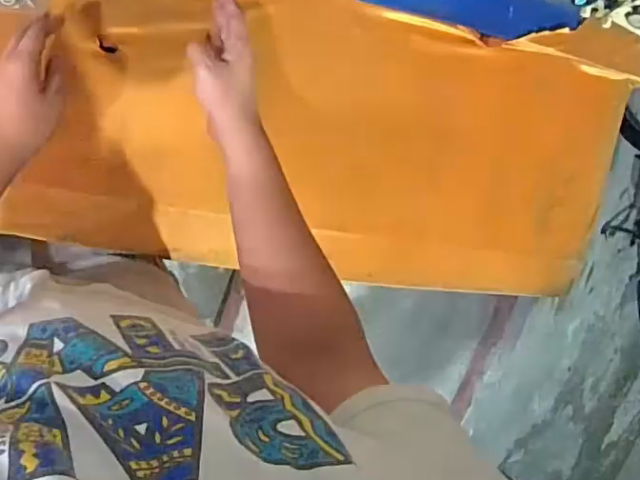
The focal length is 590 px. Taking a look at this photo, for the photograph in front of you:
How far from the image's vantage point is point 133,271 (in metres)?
0.740

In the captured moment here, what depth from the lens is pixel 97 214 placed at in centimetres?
72.2

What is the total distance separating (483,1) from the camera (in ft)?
2.564

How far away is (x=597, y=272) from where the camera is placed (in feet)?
7.779

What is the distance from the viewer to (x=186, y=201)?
0.718 metres

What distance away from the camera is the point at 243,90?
573 mm

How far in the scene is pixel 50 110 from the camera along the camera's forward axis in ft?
1.559

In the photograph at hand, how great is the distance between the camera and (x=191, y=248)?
75.2 cm
